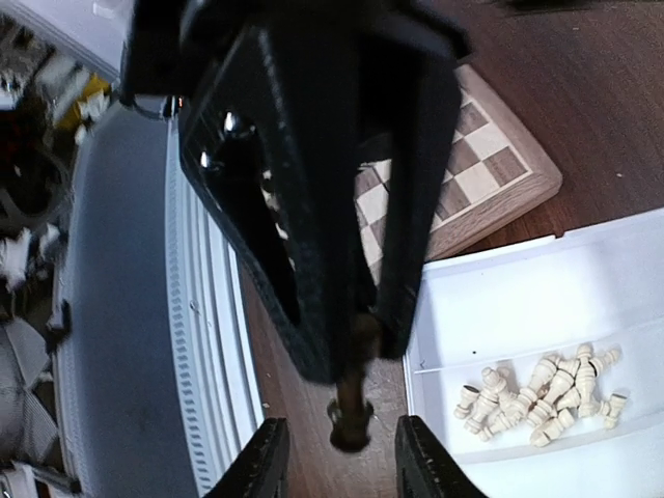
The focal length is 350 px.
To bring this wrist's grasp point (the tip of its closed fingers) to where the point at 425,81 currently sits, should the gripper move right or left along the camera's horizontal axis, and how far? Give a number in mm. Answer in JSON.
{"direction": "right", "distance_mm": 20}

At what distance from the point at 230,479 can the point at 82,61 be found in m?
0.909

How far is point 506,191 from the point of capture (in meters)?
0.272

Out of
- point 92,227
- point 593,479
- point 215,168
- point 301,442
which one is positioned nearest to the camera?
point 215,168

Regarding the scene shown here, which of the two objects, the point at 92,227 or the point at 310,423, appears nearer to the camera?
the point at 310,423

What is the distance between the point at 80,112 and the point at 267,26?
109.0 centimetres

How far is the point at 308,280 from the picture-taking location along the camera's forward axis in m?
0.075

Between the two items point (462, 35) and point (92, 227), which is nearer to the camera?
point (462, 35)

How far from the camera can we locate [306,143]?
0.061 meters

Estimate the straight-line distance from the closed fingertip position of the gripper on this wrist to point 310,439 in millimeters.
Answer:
257

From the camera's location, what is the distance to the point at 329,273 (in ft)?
0.234

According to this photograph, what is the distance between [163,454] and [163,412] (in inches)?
2.46

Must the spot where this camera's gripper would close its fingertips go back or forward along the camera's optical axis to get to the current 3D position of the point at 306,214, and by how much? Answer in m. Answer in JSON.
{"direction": "back", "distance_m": 0.025}

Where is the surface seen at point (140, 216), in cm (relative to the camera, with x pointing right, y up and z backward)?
(-32.6, 5.0, -52.0)

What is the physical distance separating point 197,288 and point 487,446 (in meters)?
0.363

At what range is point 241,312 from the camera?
0.382 meters

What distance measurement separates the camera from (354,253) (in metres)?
0.073

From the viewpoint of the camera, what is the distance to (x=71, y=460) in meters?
0.473

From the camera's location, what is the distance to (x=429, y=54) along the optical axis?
7.7cm

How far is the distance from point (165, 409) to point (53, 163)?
1426 mm

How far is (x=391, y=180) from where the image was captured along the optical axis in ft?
0.283

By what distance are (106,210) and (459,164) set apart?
2.074ft

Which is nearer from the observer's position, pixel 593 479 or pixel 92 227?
pixel 593 479

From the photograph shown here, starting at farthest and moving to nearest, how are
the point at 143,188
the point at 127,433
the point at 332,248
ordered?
the point at 143,188
the point at 127,433
the point at 332,248

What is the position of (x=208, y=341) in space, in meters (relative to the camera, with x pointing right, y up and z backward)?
(-0.154, -0.113, -0.389)

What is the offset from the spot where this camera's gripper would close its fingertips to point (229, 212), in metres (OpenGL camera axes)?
(-0.031, 0.064, -0.001)

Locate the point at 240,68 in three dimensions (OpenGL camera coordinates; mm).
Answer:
(-19, 35, -62)
